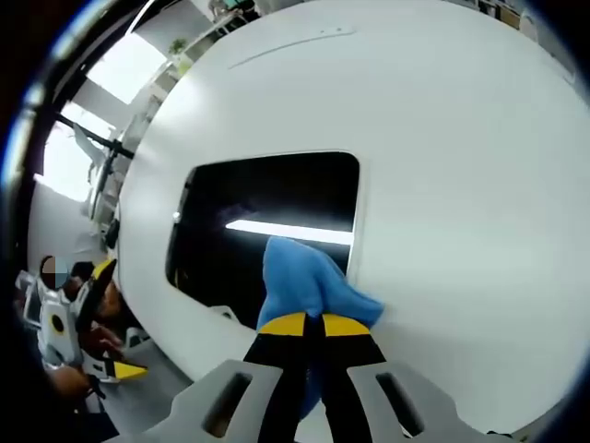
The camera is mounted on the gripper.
please estimate depth for the surface at (295,82)
a. 36.6 centimetres
b. 21.0 centimetres
-> b
distance from camera to the surface at (171,305)?
a. 41.3 centimetres
b. 20.0 centimetres
c. 9.7 centimetres
-> b
Depth-wise, the surface at (216,245) or the surface at (391,330): which comes first?
a. the surface at (216,245)
b. the surface at (391,330)
-> b
How far into the scene is the surface at (383,265), counting from the camera?
a. 12.7 centimetres
b. 18.1 centimetres
c. 25.7 centimetres
d. 9.0 centimetres
-> a
How far would I have to move to get from the surface at (391,330) to the surface at (255,172) in a straight line?
a. 18.1 centimetres
b. 10.0 centimetres
-> a
Which one is closer up, the surface at (230,312) or the surface at (255,172)?
a. the surface at (255,172)
b. the surface at (230,312)
-> b
